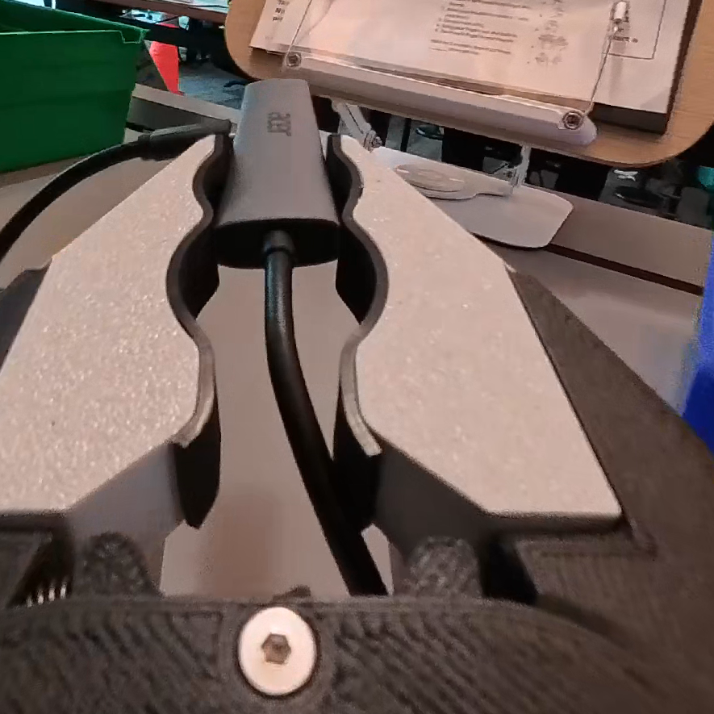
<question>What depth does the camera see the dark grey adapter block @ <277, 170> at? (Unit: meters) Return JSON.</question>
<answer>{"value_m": 0.119}</answer>
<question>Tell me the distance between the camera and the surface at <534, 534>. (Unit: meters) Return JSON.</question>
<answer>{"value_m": 0.070}</answer>
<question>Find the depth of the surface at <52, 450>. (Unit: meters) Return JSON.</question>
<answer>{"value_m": 0.069}</answer>
